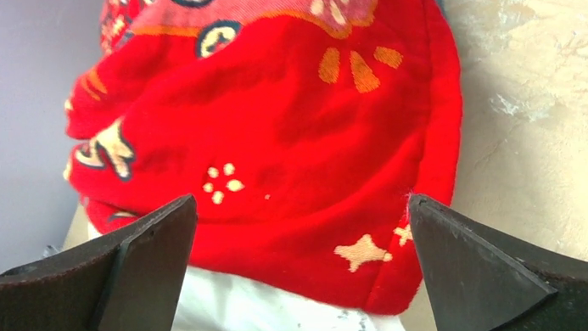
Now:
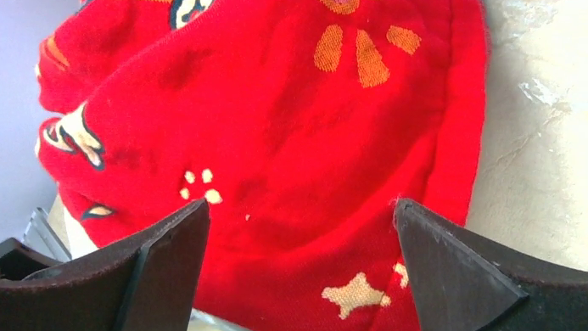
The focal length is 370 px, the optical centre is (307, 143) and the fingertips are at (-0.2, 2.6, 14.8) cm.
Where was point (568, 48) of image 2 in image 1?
[522, 68]
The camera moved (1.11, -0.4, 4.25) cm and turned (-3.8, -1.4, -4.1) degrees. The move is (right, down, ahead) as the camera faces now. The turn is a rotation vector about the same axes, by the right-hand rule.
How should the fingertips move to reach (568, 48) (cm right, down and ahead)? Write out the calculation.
Match in image 1: (522, 68)
Lens distortion: small
With the camera's turn undone = (522, 68) rotated by (3.8, 1.4, 4.1) degrees = (543, 57)
Shift in x = 543 - 568 = -25 px
Pixels from centre = 543 - 307 = 236 px
Depth = (focal length * move right - pixels from centre * move ahead) / shift = (370 * 1.11 - 236 * 4.25) / (-25) = (410.7 - 1003) / (-25) = -592.3 / (-25) = 23.7 cm
Right of the camera ~ 17.1 cm
Down from the camera ~ -6.1 cm
Offset = (right, down, depth) - fingertips = (17.1, -6.1, 23.7) - (-0.2, 2.6, 14.8) = (17.3, -8.7, 8.9) cm
Would the fingertips close on that exact spot? no
